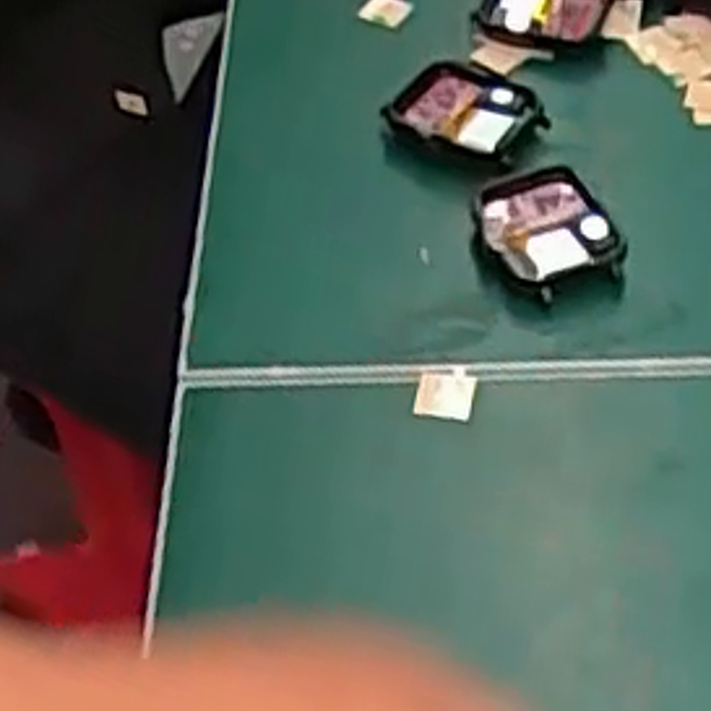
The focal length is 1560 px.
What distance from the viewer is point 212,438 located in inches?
17.11

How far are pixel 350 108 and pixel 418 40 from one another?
0.048 meters

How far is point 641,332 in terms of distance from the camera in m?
0.440

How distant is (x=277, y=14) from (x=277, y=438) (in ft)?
0.614

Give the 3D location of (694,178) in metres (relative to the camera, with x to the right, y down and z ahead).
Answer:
(0.106, -0.055, 0.480)

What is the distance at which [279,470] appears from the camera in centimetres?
42.7

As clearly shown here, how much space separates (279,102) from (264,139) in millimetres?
18

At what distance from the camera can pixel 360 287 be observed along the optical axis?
45.4 cm

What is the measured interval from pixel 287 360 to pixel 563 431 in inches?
3.15

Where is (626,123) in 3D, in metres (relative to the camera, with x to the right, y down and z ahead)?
(0.088, -0.076, 0.502)

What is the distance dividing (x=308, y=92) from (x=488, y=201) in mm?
85

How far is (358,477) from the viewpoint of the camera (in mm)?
423

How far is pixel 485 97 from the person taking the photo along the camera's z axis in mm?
499

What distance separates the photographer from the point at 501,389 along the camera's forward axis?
17.05 inches

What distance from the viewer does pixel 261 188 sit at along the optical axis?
0.480 meters

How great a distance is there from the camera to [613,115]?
0.505 m

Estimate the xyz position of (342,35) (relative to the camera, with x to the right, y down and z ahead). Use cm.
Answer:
(-0.4, -11.2, 54.2)

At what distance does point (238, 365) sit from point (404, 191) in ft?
0.282
